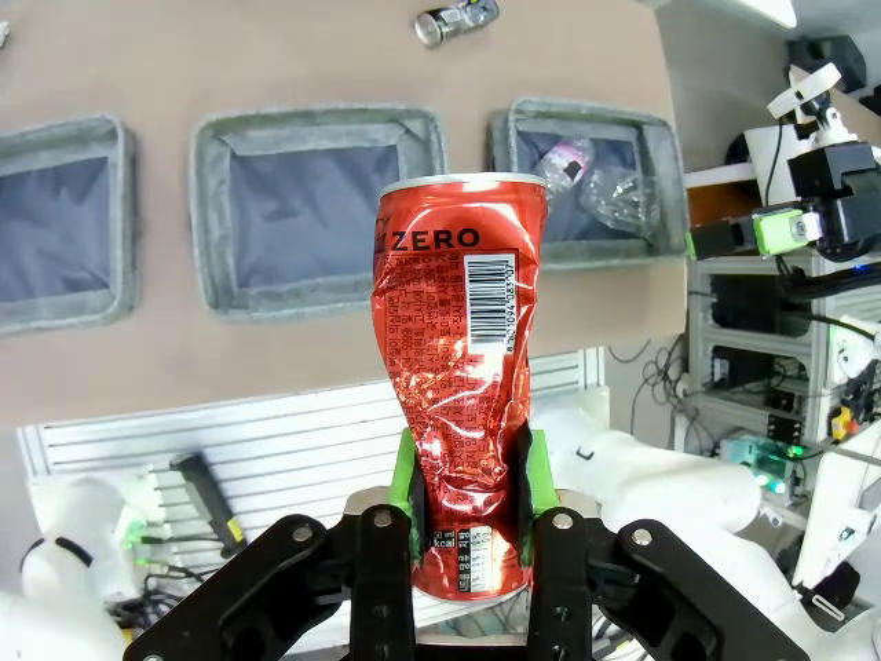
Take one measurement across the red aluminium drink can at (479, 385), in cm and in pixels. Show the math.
Physical span ≈ 3.7 cm
Endpoints: (393, 382), (529, 388)
Span in the image = sqrt((529 - 393)^2 + (388 - 382)^2) = 136 px
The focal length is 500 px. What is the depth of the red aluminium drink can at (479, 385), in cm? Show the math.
Distance = focal length * physical span / span in the image = 500 * 3.7 / 136 = 13.6 cm
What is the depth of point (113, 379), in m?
0.51
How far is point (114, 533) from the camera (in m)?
0.57
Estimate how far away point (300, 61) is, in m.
0.54
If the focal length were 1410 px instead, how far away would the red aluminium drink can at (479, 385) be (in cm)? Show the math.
Distance = focal length * physical span / span in the image = 1410 * 3.7 / 136 = 38.4 cm
